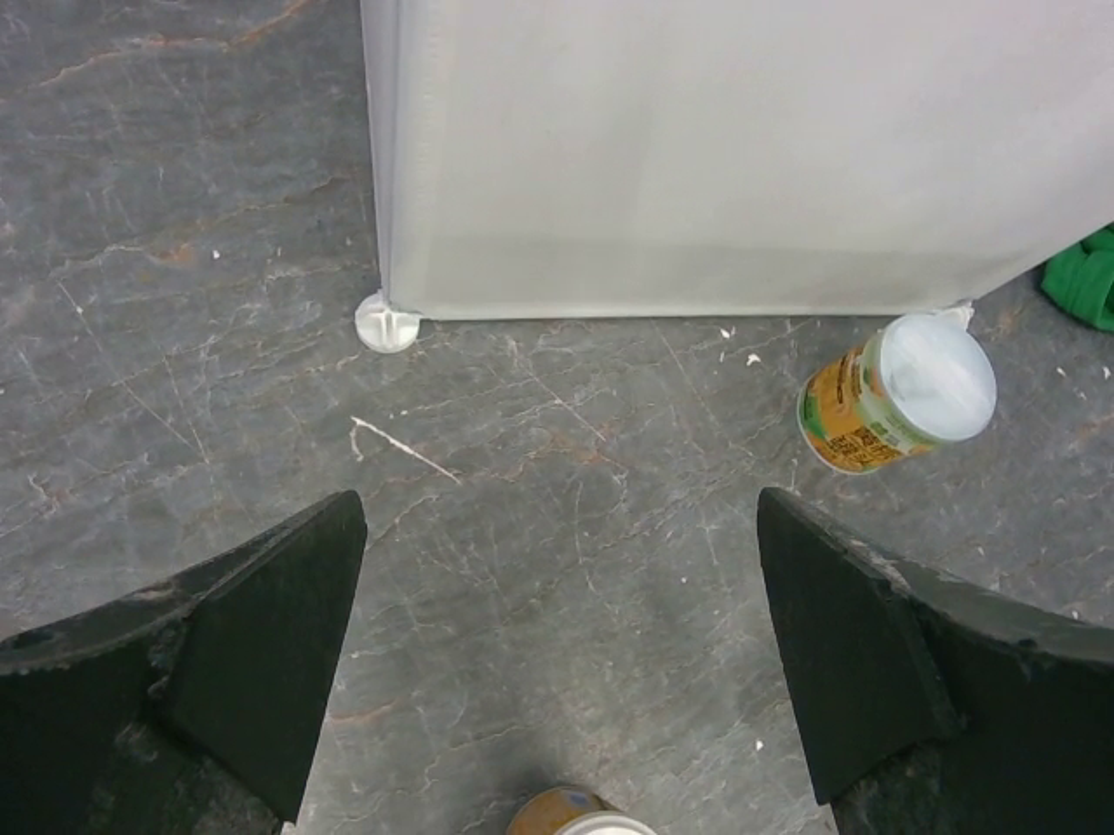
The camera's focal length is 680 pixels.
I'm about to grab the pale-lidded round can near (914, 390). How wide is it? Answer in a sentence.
From the image, the width of the pale-lidded round can near (914, 390) is estimated at 7.1 centimeters.
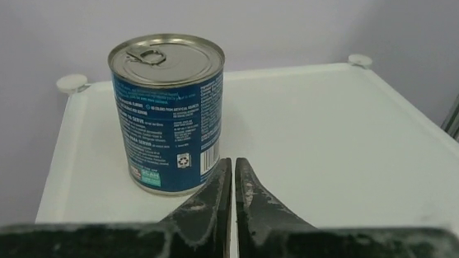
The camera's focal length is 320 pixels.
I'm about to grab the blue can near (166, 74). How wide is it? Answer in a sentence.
From the image, the width of the blue can near (166, 74) is estimated at 7.8 centimeters.
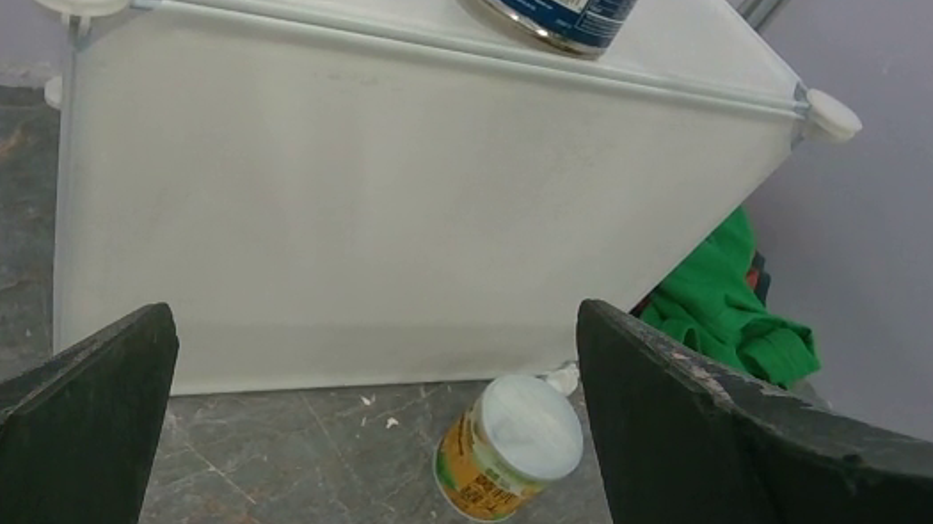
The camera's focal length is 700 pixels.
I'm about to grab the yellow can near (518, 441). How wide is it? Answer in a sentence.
From the image, the width of the yellow can near (518, 441) is estimated at 6.8 centimeters.
